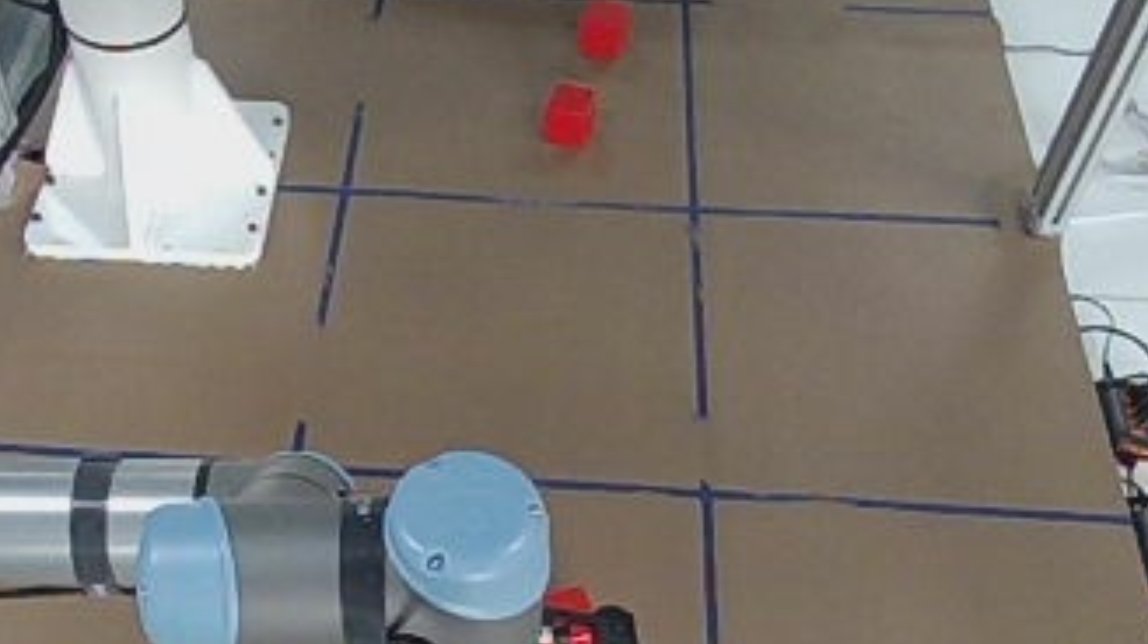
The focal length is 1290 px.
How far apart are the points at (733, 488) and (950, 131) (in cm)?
62.5
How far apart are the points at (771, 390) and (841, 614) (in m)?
0.26
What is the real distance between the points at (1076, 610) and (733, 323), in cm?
44.3
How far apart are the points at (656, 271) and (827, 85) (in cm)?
40.9
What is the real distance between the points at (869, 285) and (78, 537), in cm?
98.0
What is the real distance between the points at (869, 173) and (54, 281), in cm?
93.5
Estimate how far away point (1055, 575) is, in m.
1.19
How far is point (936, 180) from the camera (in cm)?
149.8
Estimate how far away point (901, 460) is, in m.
1.26
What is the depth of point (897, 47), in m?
1.64
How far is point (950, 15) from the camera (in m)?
1.68
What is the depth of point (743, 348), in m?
1.35
